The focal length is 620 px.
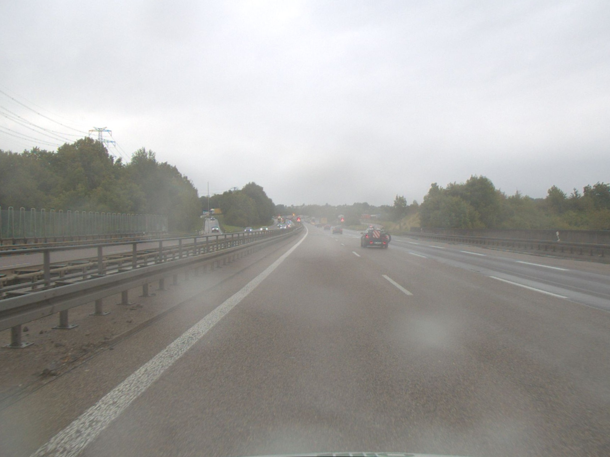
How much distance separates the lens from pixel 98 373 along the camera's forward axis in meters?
6.71

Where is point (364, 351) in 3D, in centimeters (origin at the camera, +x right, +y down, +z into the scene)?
(75, 149, 777)

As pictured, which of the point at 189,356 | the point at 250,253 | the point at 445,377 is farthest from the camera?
the point at 250,253

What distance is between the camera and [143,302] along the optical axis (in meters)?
12.0

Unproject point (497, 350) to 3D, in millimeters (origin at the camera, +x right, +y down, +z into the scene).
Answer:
(2517, 1517, 7953)

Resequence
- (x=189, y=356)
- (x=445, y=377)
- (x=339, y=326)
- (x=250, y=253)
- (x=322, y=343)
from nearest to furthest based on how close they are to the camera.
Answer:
(x=445, y=377)
(x=189, y=356)
(x=322, y=343)
(x=339, y=326)
(x=250, y=253)

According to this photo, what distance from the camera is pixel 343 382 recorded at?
6.27 metres

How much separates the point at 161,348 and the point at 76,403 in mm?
2333

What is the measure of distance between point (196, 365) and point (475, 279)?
46.6ft

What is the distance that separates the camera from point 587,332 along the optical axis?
946 centimetres

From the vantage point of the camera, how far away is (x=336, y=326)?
9657 millimetres

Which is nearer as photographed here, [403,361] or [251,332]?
[403,361]

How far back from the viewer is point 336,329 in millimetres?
9525

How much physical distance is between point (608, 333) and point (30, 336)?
8259 mm

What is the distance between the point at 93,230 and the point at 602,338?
221 feet

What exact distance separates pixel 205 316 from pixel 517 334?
528 centimetres

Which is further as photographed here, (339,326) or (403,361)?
(339,326)

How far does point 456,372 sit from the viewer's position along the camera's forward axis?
6.57 meters

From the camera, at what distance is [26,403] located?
556 centimetres

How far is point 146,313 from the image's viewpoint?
10.7 m

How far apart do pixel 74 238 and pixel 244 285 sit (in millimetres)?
52248

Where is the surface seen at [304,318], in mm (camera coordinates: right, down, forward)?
(0, 1496, 10691)

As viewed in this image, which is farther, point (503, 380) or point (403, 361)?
point (403, 361)
